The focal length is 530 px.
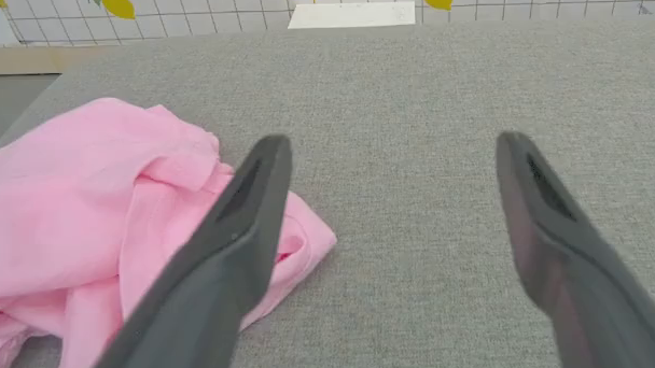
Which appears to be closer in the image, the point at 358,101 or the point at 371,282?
the point at 371,282

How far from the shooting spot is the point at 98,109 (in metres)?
0.293

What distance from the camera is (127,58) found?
43.2 cm

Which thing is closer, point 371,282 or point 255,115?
point 371,282

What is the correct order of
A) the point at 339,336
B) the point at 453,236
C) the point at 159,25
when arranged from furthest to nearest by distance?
the point at 159,25 → the point at 453,236 → the point at 339,336

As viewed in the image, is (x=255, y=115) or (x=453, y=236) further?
(x=255, y=115)

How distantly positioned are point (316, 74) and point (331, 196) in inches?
4.70

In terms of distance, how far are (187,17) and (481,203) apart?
2.602 ft

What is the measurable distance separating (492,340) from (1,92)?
109.5 cm

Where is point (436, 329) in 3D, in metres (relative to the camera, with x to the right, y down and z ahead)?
(0.044, 0.059, 0.224)

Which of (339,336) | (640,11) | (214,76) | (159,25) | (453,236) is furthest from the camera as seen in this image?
(159,25)

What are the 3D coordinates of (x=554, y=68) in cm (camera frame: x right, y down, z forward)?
(15.0, -7.6, 33.7)

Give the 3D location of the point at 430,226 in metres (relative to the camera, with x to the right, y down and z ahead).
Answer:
(0.049, 0.020, 0.259)

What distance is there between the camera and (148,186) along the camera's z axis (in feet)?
0.768

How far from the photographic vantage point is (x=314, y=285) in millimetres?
247

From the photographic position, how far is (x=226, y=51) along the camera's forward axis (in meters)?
0.413

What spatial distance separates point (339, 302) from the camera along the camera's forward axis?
239mm

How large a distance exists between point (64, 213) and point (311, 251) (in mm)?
106

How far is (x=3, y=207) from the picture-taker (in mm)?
239

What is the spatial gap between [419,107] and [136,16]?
0.764m

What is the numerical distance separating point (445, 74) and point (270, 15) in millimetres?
615

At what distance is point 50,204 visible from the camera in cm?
24.1

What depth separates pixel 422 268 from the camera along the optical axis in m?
0.243
